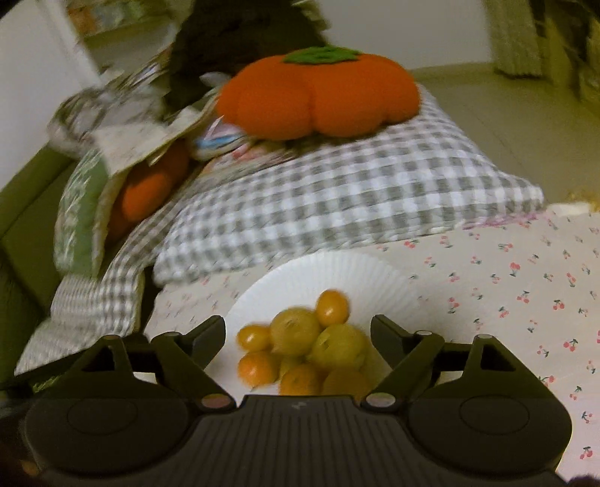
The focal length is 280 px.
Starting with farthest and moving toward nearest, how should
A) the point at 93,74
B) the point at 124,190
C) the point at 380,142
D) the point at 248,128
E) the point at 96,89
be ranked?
the point at 93,74 > the point at 96,89 > the point at 124,190 > the point at 248,128 > the point at 380,142

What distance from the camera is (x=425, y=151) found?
0.311 meters

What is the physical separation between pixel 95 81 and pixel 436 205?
1.587 m

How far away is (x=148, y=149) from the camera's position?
0.471 metres

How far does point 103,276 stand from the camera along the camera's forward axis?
45.4cm

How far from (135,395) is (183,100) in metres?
1.035

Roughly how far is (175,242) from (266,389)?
0.283 meters

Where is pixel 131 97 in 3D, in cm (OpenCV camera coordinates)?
(-60.9, -57.2, 76.5)

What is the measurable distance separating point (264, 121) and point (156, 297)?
0.344 meters

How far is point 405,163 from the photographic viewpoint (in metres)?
0.312

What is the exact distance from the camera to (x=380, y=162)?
330 millimetres

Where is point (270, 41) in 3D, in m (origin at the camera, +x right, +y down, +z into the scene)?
(-0.088, -0.693, 0.709)

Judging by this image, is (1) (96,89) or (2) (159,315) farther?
(1) (96,89)

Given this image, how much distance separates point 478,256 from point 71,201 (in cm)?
68.6

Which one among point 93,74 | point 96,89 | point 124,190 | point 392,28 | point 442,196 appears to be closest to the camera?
point 442,196

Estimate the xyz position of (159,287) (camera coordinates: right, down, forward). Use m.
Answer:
(-0.247, 0.059, 0.456)

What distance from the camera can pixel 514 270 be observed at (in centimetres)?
22.7

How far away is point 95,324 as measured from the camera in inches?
17.27

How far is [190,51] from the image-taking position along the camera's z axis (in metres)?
0.822

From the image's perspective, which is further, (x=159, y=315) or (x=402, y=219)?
(x=159, y=315)

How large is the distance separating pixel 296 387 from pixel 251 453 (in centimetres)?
17.4

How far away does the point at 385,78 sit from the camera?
34.7 cm

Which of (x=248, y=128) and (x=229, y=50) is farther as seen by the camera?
(x=229, y=50)
